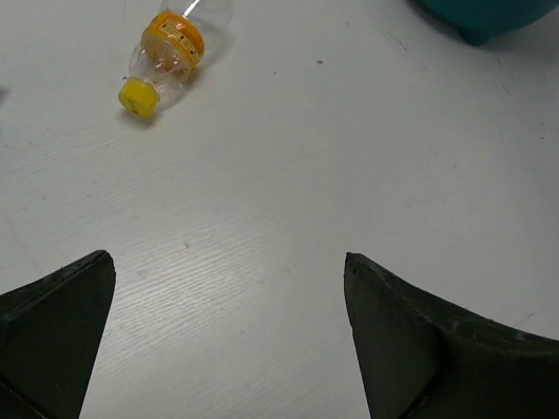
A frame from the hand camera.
Q: How far must I push the gripper forward so the fingertips line up with the bottle at (x=190, y=26)? Round it. Write numbers in words.
A: twenty-eight centimetres
Q: left or right of the gripper, the bottle at (x=190, y=26)?
A: left
